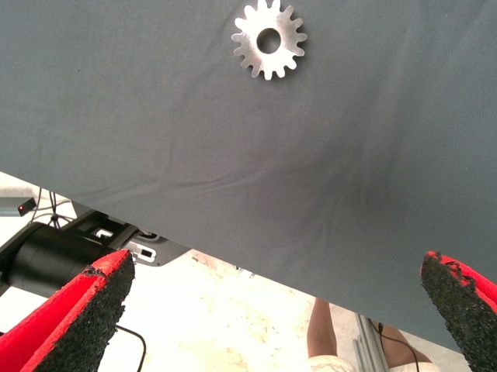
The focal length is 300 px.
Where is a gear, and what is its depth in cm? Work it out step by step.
Position in the image: (265, 18)
Endpoints: (241, 44), (299, 32)
Apparent size = √((299 − 241)² + (44 − 32)²) = 59 px
Actual size ≈ 3.9 cm
Distance = focal length × actual size ÷ apparent size = 300 × 3.9 ÷ 59 = 19.8 cm
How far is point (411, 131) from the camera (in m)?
0.242
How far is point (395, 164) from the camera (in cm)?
25.6
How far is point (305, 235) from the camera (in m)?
0.300
